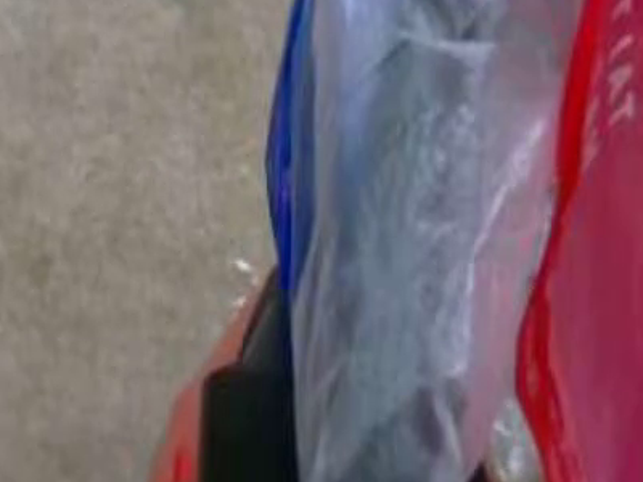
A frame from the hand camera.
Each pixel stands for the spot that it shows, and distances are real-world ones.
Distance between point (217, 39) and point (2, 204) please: 199 millimetres
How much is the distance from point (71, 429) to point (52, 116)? 180 millimetres
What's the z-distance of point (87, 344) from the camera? 441 millimetres
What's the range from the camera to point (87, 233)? 480 millimetres
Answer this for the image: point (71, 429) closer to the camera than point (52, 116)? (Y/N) Y
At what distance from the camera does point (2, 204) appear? 473 millimetres
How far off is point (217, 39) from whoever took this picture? 601 millimetres
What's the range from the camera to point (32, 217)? 474 millimetres
